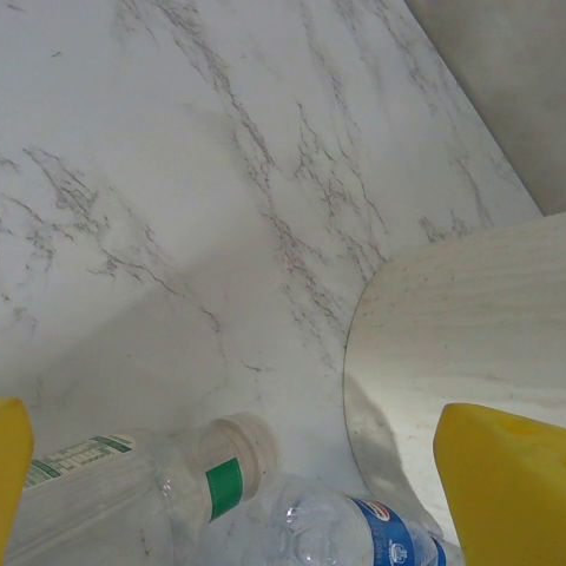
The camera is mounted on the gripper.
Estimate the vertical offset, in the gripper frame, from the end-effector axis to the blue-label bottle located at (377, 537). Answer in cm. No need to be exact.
16 centimeters down
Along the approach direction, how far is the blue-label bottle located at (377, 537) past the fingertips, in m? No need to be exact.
0.08 meters
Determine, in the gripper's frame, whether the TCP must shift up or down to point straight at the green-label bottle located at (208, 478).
Down
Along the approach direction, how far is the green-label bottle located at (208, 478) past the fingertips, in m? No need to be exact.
0.06 meters
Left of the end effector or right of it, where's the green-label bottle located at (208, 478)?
Left
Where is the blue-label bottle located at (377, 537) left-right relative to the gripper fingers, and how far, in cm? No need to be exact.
8 centimeters right
